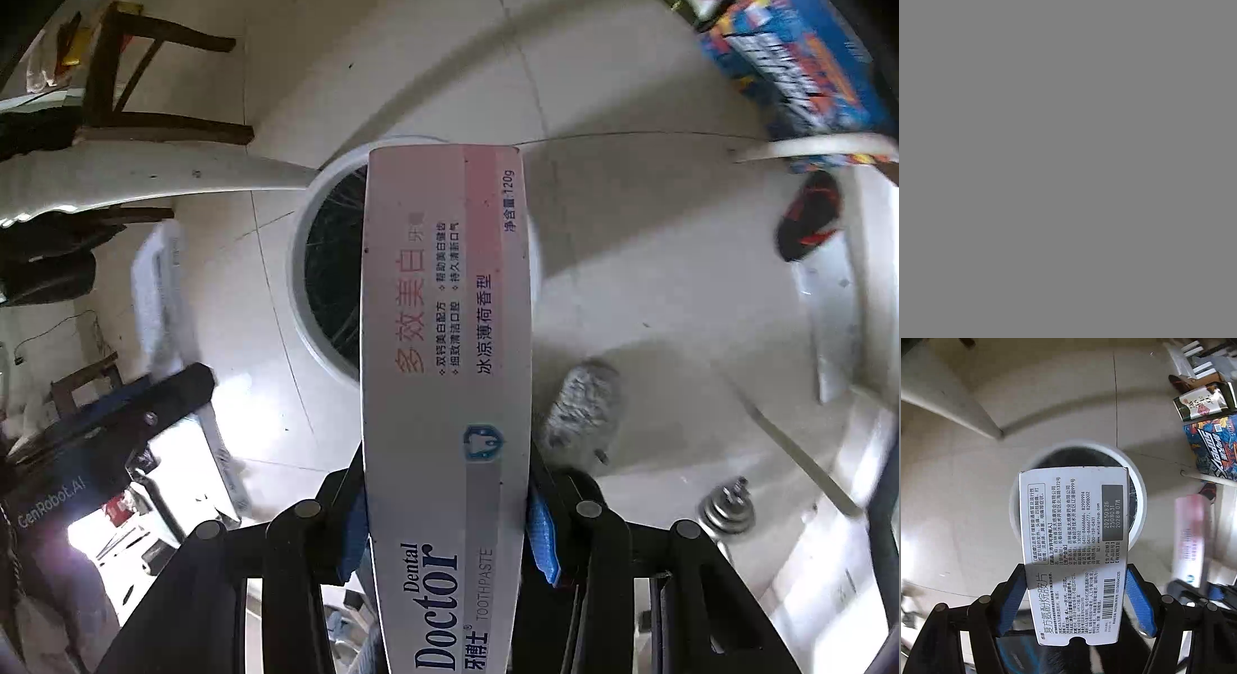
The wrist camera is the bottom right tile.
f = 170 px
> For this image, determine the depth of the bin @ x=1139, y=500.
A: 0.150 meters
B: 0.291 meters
B
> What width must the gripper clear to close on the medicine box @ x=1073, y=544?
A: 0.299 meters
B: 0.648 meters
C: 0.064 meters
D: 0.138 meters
C
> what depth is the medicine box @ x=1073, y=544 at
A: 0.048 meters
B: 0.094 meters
B
